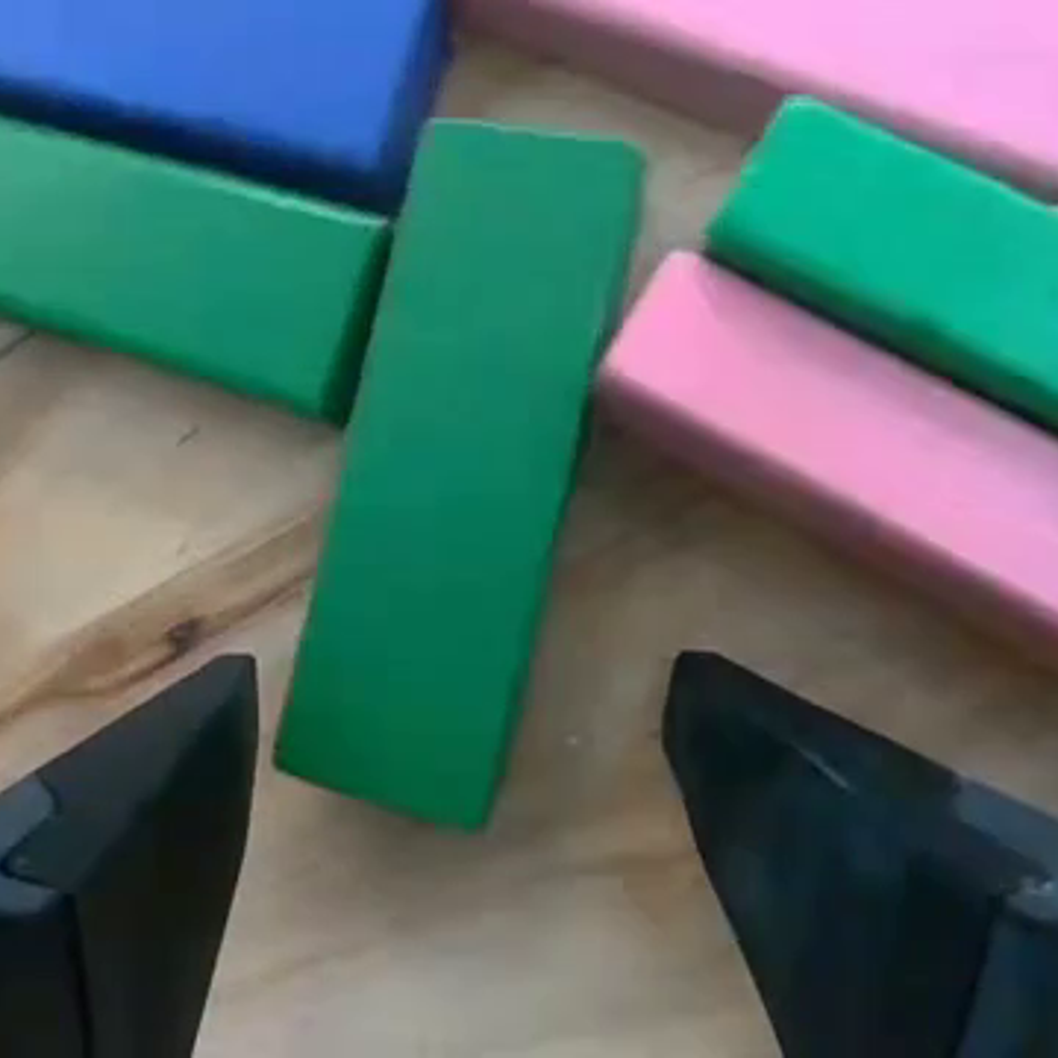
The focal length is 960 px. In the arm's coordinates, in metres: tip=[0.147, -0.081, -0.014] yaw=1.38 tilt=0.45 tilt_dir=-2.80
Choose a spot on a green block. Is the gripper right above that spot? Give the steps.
Green block: pixel (459, 468)
Where the gripper would land: (482, 703)
Error right in the picture ≈ 0.000 m
Error up in the picture ≈ 0.025 m
Picture right, in the arm's axes = (cos(yaw), sin(yaw)) = (cos(1.38), sin(1.38)) = (0.190, 0.982)
Picture up, in the arm's axes = (-sin(yaw), cos(yaw)) = (-0.982, 0.190)
Move = error right · picture right + error up · picture up = 0.000 · (0.190, 0.982) + 0.025 · (-0.982, 0.190) = (-0.025, 0.005) m
New position = tip + move = (0.147, -0.081) + (-0.025, 0.005) = (0.122, -0.076) m
Distance to move = √((-0.025)² + 0.005²) = 0.025 m
Lined up (within 0.02 m)? 0.025 ≥ 0.02, so no
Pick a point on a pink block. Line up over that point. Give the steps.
Pink block: pixel (918, 530)
Where the gripper would land: (482, 703)
Error right in the picture ≈ 0.041 m
Error up in the picture ≈ 0.018 m
Picture right, in the arm's axes = (cos(yaw), sin(yaw)) = (cos(1.38), sin(1.38)) = (0.190, 0.982)
Picture up, in the arm's axes = (-sin(yaw), cos(yaw)) = (-0.982, 0.190)
Move = error right · picture right + error up · picture up = 0.041 · (0.190, 0.982) + 0.018 · (-0.982, 0.190) = (-0.010, 0.044) m
New position = tip + move = (0.147, -0.081) + (-0.010, 0.044) = (0.137, -0.037) m
Distance to move = √((-0.010)² + 0.044²) = 0.045 m
Lined up already (within 0.02 m)? 0.045 ≥ 0.02, so no
